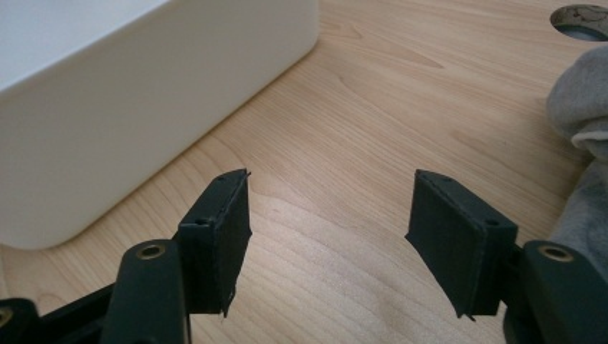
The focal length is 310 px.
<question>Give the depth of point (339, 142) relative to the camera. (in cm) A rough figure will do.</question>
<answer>20cm</answer>
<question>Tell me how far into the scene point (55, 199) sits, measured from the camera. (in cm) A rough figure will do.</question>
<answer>16cm</answer>
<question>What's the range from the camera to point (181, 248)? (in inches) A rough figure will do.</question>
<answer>3in</answer>
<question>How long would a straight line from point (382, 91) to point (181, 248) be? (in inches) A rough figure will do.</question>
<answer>7in</answer>
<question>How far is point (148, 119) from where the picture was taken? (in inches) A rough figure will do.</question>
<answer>7in</answer>
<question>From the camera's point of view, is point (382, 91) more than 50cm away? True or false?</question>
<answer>false</answer>
